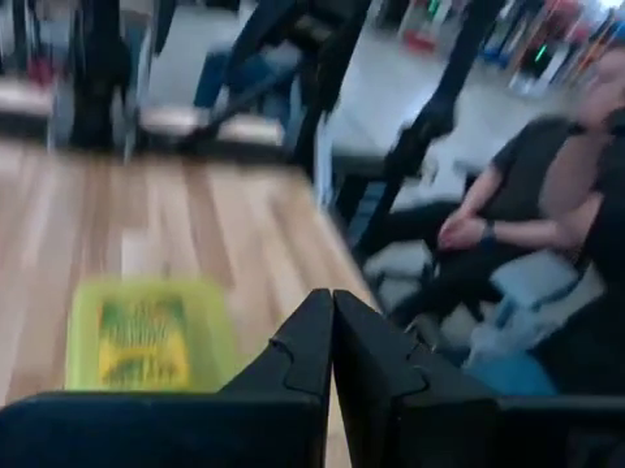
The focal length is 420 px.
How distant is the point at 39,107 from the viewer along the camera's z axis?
63.5 cm

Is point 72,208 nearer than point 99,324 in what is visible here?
No

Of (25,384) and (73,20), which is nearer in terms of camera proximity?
(25,384)

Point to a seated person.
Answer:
(531, 207)

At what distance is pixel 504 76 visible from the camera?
4236mm

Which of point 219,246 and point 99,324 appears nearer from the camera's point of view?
point 99,324

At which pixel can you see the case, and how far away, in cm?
[147, 334], 41.7 cm

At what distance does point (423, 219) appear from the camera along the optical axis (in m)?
1.381

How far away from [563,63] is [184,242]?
4435 millimetres

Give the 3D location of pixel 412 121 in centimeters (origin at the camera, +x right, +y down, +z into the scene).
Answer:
(19.4, -21.9, 83.0)

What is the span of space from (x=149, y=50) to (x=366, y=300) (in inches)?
18.11

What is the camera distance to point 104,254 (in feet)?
1.580

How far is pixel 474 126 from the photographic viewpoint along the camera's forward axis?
3.189 m

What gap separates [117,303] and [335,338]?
0.410 m

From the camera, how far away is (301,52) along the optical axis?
645mm

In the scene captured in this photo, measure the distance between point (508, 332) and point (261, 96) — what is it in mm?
734

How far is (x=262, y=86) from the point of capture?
64.7cm

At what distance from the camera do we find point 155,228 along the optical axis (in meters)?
0.542

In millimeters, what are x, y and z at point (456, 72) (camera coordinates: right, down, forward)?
(281, -317, 833)
